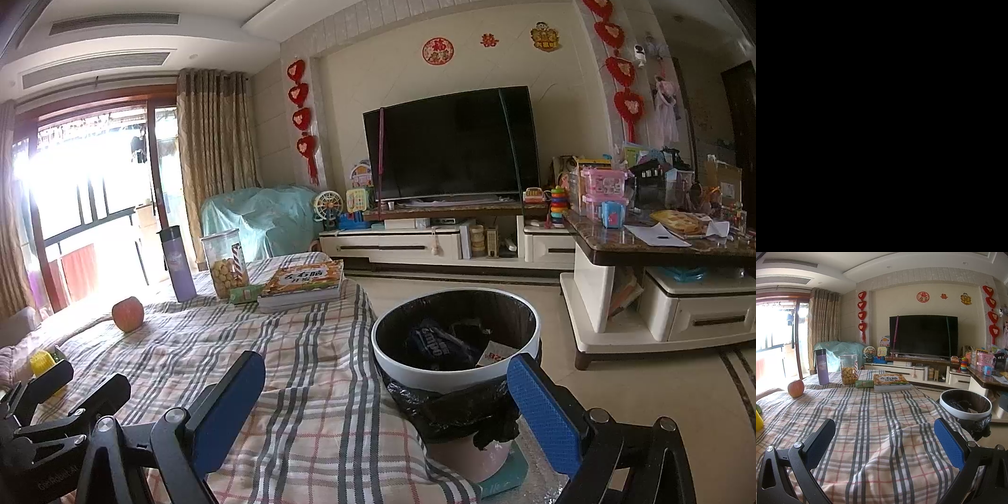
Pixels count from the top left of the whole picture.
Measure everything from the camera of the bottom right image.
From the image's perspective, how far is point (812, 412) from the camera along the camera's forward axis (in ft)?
1.100

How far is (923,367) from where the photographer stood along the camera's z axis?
1.834m

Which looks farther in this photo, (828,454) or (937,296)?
(937,296)

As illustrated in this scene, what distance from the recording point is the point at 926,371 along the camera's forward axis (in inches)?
70.91

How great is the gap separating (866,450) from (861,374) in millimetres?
595

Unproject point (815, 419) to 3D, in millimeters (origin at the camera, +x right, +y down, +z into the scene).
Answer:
(-205, 122, 308)

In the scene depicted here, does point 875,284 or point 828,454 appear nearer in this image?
point 828,454

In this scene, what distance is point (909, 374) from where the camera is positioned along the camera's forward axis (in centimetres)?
193.2

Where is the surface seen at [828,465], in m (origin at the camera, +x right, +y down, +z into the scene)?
(-0.105, 0.164, 0.166)

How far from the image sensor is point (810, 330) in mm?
2122

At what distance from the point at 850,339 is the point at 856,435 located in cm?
286.8

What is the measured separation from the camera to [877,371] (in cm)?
84.1

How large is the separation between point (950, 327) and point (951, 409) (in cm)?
178.1

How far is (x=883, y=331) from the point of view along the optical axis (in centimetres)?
237.1

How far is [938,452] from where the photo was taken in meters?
0.187

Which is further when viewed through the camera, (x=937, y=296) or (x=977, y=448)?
(x=937, y=296)

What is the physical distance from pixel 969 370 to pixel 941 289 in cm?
162.5
